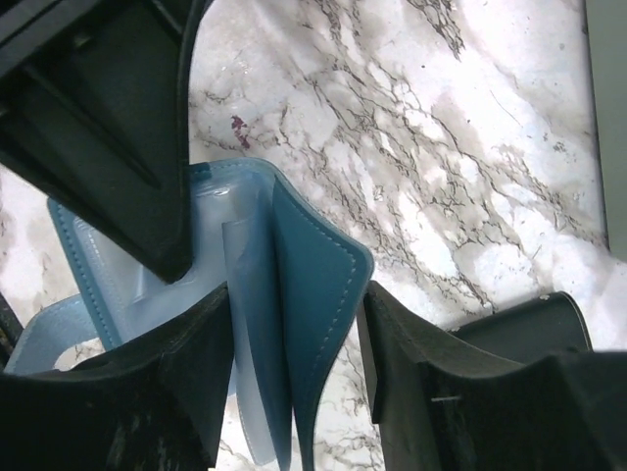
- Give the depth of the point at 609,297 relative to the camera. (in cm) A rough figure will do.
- Approx. 30cm.
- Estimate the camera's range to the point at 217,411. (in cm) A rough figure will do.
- Approx. 11cm.
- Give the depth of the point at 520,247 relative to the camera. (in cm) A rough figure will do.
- Approx. 30cm.
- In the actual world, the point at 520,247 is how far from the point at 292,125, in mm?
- Approx. 199mm.
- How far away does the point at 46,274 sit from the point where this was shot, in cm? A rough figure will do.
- Approx. 28cm.
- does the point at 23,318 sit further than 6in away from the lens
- Yes.
